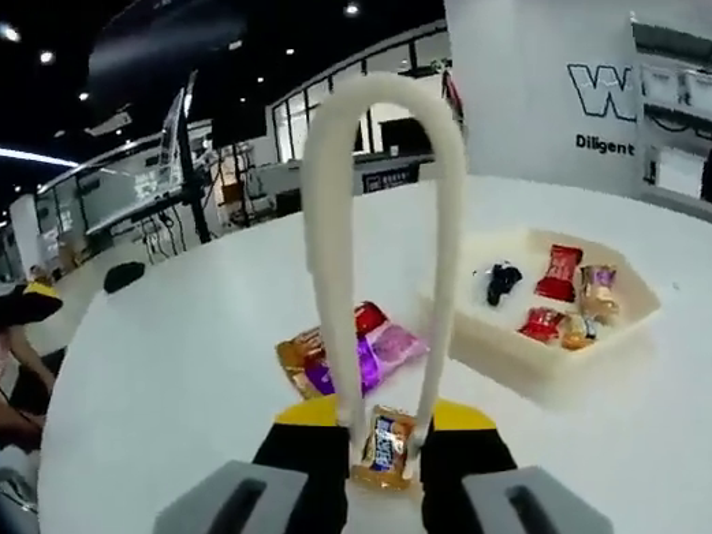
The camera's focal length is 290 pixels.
What distance is the point at (511, 234) from the camera at, in metres? Tell me briefly. -> Somewhere near 0.29 m.
If I'm looking through this camera, how far away is the point at (454, 63), in metres? Tell me briefly. -> 1.99 m or so.
How far from the camera would you say the point at (194, 392) is, in metres? Tell me briefly. -> Roughly 0.17 m from the viewpoint.
What is the Euclidean distance between the point at (511, 234) and the point at (194, 392), in metres? Answer in a sentence. -> My estimate is 0.34 m.
is the point at (429, 70) closer than 2 m to the camera
(yes/no) -> no
is the point at (252, 369) behind the point at (446, 29) depth-wise
(yes/no) -> no
